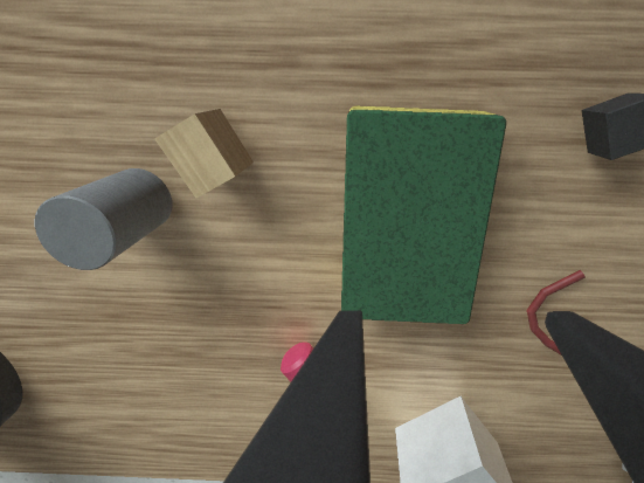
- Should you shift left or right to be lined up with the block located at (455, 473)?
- Right.
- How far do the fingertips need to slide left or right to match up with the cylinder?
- 132 mm to the left.
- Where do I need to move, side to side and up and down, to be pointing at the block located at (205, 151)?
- 93 mm to the left, 27 mm up.
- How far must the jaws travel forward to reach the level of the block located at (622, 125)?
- 94 mm.
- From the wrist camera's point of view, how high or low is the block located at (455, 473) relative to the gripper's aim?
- 150 mm down.
